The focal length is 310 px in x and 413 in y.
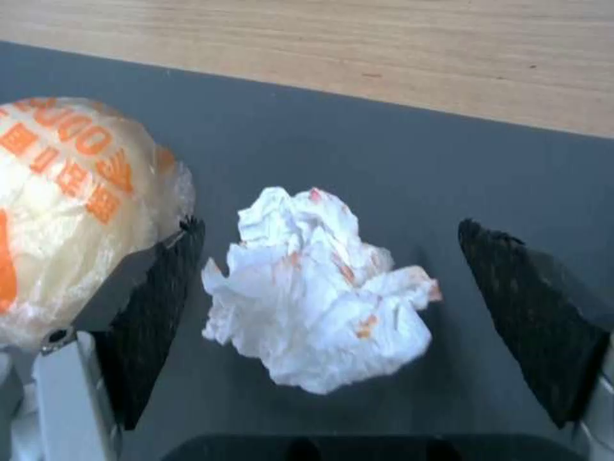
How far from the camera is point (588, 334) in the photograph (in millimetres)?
70

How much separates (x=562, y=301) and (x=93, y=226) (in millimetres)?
151

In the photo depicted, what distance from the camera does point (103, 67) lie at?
0.737 ft

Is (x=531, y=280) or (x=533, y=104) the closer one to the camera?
(x=531, y=280)

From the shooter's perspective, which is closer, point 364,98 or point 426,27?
point 364,98

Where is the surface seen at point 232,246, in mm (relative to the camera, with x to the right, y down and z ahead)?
(-31, 5, 127)

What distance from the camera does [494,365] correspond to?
0.394 ft

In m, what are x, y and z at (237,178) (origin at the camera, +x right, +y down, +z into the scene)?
(-0.038, -0.021, 0.170)

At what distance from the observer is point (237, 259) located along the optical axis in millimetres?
123

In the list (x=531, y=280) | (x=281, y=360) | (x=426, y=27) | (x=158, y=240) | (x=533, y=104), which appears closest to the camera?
(x=531, y=280)

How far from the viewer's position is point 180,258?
0.109 meters

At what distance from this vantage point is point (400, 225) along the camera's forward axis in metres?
0.151

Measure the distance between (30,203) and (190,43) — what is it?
0.535 ft

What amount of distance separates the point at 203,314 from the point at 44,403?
75mm

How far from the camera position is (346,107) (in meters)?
0.193

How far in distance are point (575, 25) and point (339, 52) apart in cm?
17.5

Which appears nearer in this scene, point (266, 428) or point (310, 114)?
point (266, 428)

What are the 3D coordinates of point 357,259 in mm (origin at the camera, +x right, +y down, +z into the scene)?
(19, 8, 116)

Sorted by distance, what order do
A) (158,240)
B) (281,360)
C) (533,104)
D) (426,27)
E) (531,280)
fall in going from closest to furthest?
(531,280), (281,360), (158,240), (533,104), (426,27)

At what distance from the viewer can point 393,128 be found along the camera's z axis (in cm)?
18.2

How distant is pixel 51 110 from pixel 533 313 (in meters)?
0.176

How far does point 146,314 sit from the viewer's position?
87mm
